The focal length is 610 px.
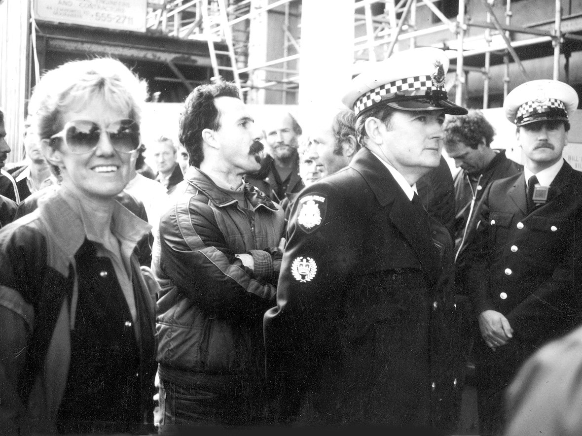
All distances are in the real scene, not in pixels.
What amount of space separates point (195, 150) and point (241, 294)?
0.74 m

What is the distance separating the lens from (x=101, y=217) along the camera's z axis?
180cm

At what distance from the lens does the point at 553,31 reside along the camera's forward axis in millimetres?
2968

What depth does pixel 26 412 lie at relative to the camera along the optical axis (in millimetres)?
1563

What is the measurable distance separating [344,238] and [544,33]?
5.47 feet

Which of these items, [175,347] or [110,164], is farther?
[175,347]

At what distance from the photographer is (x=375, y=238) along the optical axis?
2.10 m

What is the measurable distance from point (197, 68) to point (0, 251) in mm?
1513

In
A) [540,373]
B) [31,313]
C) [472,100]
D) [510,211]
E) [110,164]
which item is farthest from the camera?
[472,100]

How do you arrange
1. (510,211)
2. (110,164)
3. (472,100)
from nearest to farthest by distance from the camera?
1. (110,164)
2. (510,211)
3. (472,100)

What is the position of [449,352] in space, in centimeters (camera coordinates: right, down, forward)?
(56, 48, 221)

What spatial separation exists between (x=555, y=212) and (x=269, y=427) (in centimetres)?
145

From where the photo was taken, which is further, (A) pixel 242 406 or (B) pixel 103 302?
(A) pixel 242 406

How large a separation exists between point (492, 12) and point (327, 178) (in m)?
1.69

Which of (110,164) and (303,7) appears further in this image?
(303,7)

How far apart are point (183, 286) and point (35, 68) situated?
0.99m

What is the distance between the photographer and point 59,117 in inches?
68.7

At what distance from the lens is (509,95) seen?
2.71m

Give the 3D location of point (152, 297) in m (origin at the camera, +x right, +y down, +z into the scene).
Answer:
(-0.45, 0.26, 1.98)

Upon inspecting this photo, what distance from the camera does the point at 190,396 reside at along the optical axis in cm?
234

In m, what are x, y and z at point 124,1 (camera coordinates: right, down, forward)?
(-0.64, -0.83, 2.35)

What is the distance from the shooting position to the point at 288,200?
13.0 ft

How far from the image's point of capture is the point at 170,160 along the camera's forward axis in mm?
4238
